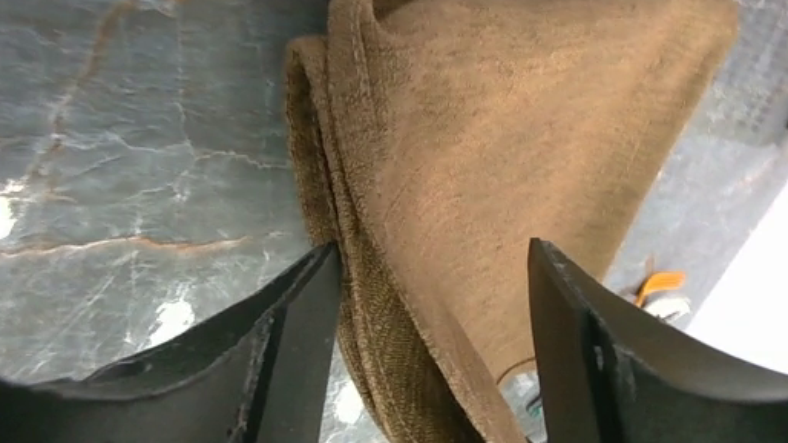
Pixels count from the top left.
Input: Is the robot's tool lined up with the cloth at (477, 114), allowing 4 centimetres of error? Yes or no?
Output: Yes.
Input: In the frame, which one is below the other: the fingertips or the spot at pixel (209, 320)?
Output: The spot at pixel (209, 320).
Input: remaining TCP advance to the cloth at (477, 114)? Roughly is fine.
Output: About 2 inches.
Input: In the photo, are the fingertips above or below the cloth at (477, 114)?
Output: Below.
